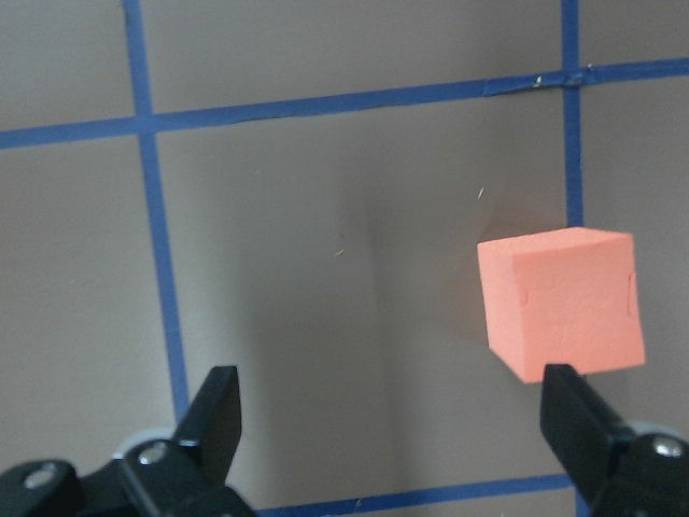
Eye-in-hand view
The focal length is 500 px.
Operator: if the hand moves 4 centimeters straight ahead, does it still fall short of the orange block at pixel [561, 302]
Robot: Yes.
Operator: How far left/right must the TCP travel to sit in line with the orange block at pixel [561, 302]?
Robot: About 8.6 centimeters to the right, I think.
